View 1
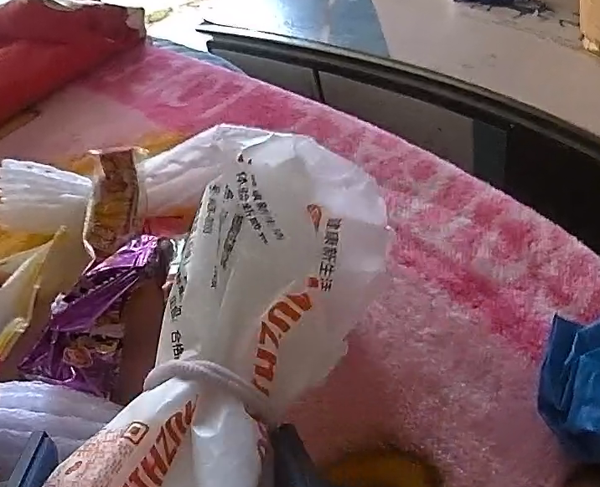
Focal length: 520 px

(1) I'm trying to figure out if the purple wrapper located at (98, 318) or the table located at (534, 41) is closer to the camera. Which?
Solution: purple wrapper
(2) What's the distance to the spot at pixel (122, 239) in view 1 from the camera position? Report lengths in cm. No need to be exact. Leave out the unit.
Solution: 22
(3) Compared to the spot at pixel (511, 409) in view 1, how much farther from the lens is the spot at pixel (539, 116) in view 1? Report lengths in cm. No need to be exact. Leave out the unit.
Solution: 38
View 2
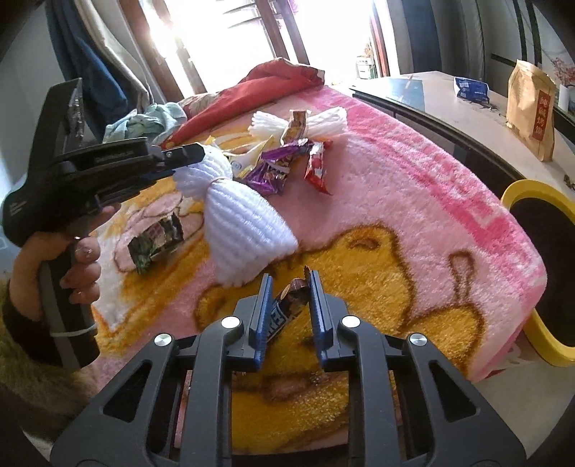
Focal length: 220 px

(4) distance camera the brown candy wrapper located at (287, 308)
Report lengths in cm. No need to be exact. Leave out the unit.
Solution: 11
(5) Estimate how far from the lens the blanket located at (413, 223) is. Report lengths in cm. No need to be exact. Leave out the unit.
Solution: 15
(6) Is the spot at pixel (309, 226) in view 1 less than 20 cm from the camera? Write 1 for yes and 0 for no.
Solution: 1
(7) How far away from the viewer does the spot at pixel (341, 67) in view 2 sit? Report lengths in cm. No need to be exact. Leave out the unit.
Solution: 222
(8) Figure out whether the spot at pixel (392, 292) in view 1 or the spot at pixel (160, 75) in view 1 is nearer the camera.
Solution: spot at pixel (392, 292) in view 1
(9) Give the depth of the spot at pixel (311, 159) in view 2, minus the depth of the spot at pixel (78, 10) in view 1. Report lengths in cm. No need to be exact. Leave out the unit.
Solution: -23
